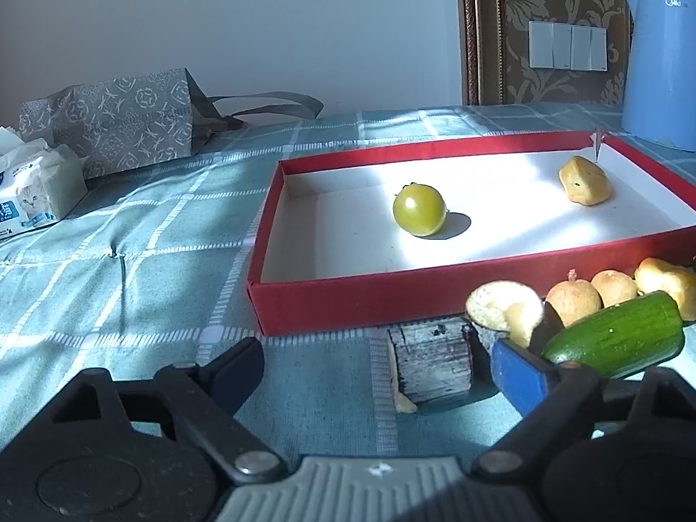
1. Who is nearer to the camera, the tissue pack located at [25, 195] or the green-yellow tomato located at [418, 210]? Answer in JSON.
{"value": "green-yellow tomato"}
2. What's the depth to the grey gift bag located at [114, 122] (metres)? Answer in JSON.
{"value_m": 0.456}
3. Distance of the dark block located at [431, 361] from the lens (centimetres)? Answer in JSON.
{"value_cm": 15.2}
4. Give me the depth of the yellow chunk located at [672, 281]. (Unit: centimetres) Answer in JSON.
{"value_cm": 17.2}
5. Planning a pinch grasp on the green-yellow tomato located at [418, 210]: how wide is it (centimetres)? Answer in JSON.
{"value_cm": 3.6}
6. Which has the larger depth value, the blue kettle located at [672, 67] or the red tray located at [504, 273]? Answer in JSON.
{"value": "blue kettle"}
